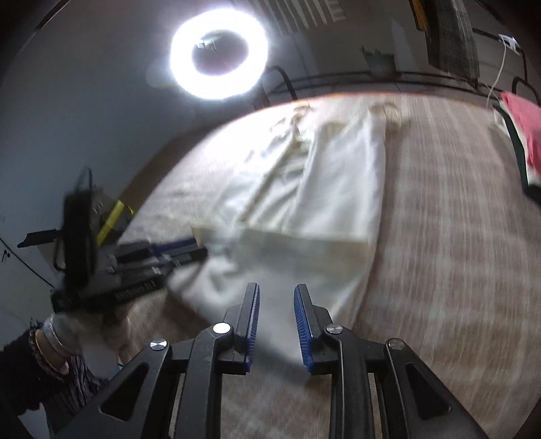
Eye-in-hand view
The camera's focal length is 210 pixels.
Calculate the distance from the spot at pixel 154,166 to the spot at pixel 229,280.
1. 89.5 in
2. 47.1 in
1
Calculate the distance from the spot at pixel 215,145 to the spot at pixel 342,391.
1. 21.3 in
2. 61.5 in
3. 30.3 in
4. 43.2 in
1
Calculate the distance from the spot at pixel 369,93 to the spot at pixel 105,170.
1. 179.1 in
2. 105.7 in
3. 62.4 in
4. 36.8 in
2
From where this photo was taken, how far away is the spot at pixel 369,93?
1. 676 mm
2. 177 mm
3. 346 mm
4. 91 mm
3
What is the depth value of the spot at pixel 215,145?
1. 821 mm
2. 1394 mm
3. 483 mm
3
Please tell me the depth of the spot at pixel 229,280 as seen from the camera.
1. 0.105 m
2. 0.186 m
2
